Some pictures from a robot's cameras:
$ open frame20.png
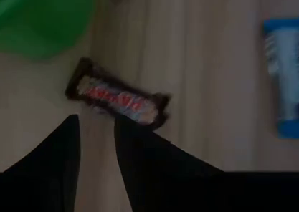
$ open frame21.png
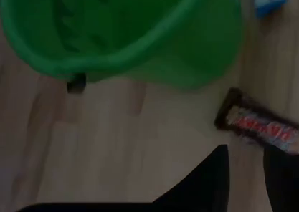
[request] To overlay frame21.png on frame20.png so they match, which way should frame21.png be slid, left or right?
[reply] left
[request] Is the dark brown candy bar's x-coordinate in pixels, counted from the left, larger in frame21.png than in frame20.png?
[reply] yes
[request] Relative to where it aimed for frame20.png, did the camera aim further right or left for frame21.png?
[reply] left
